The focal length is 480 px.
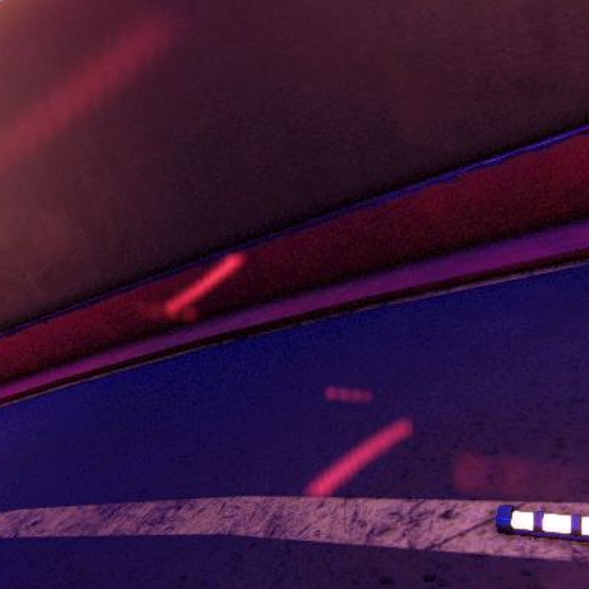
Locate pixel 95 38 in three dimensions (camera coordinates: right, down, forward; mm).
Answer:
(-4116, -5143, 10475)

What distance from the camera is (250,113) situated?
1004cm

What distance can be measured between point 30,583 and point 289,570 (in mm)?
2544

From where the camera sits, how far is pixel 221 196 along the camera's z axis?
1080 centimetres

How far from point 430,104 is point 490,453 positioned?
6941 mm

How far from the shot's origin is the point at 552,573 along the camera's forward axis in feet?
8.06

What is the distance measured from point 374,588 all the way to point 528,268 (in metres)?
5.50

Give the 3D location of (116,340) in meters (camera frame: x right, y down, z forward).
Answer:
(-4.57, 1.23, 12.02)

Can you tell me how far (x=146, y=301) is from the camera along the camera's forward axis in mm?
11458

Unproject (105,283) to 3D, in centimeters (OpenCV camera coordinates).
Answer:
(-486, -22, 1224)

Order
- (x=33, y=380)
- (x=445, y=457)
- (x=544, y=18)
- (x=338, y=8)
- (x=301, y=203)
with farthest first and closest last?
(x=33, y=380) > (x=301, y=203) > (x=338, y=8) > (x=544, y=18) > (x=445, y=457)

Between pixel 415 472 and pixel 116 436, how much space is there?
179 inches

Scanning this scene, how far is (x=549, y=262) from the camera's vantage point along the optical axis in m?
6.86

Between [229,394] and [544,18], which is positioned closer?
[229,394]

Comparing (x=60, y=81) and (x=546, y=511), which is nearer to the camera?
(x=546, y=511)

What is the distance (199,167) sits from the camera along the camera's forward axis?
1075cm

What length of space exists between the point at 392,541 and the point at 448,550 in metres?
0.36

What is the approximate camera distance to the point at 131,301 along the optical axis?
11.6 meters

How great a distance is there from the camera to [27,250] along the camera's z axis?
1235 cm

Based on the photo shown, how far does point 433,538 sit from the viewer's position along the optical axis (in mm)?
2931

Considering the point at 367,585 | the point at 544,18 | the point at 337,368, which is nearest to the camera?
the point at 367,585

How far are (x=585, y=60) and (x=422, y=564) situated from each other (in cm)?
796

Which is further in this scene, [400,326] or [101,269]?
[101,269]
